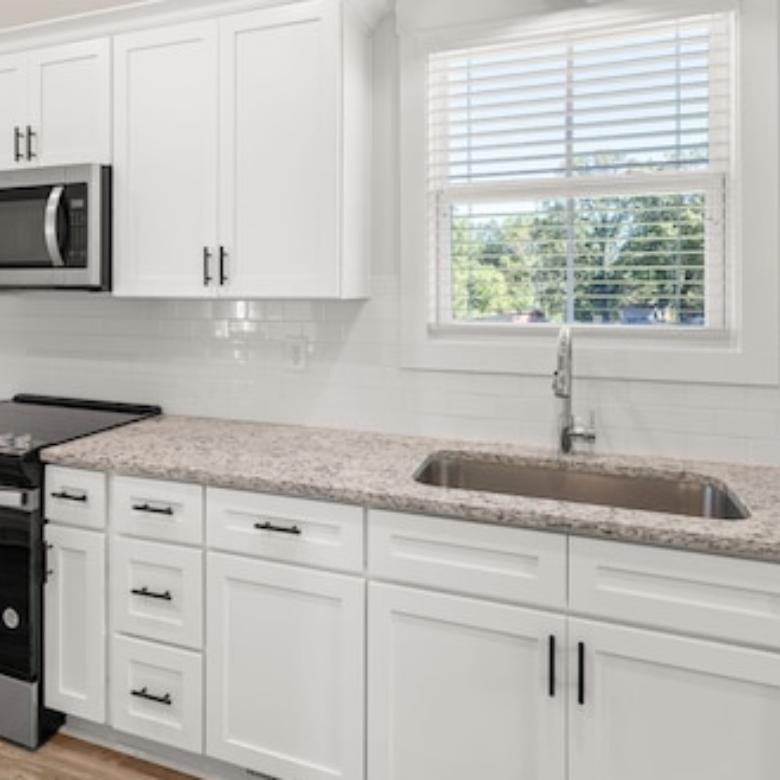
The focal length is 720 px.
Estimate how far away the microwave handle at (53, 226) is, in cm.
252.9
